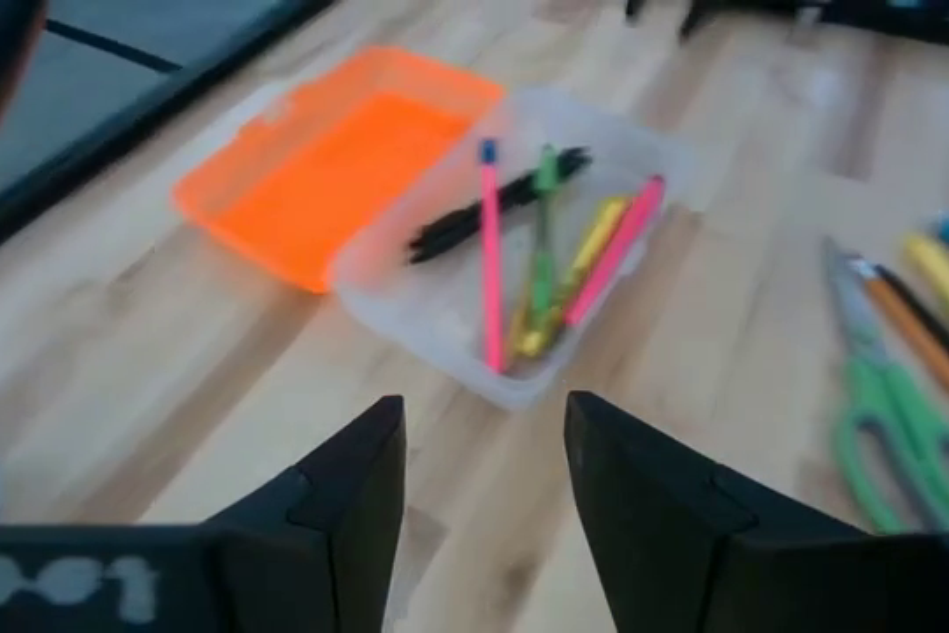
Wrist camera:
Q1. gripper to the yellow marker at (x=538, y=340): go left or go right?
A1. right

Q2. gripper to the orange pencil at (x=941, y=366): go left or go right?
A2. right

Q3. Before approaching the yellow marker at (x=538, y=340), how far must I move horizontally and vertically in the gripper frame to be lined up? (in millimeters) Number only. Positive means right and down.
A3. [42, 58]

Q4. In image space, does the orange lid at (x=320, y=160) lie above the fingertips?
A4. yes

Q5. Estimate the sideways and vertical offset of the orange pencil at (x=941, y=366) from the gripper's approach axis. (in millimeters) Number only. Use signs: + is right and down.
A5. [253, 67]

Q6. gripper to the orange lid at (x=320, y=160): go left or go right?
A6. left

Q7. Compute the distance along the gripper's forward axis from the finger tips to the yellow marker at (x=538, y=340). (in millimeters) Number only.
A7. 189

